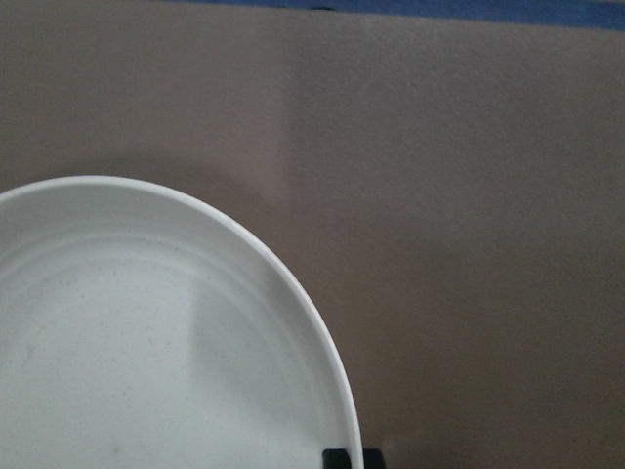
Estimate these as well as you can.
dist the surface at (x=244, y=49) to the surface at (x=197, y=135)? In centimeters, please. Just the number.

3.8

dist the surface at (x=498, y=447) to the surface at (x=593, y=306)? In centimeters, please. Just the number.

6.2

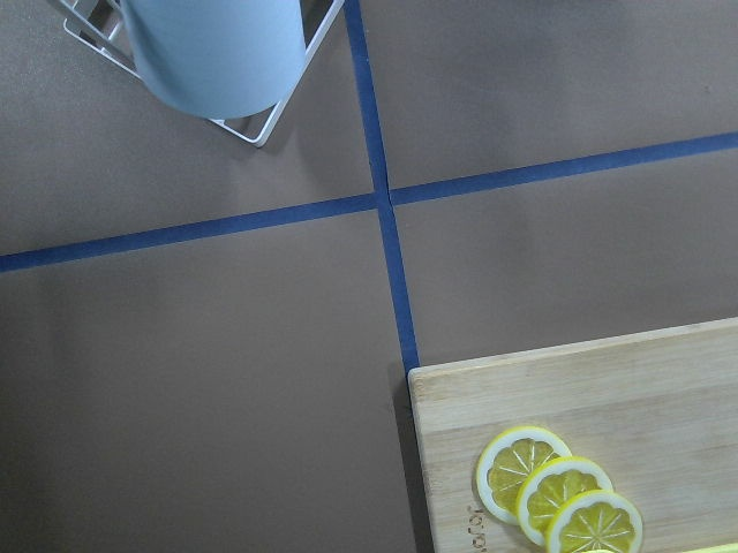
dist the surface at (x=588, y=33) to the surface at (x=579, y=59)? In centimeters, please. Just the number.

1.6

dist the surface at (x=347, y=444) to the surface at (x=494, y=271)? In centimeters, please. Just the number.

14.0

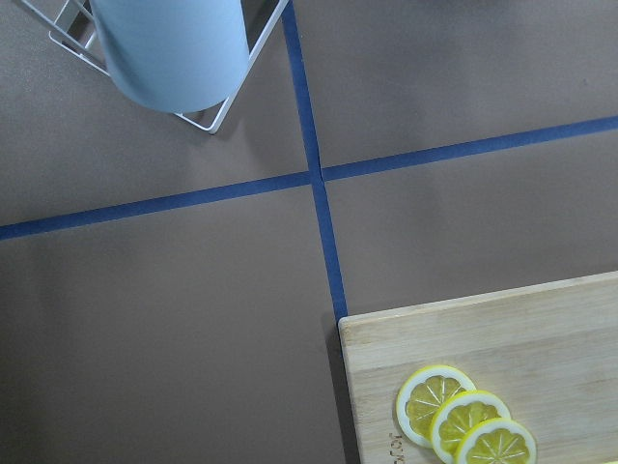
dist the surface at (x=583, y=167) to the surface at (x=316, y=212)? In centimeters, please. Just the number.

20.0

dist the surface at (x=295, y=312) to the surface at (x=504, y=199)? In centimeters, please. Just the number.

17.4

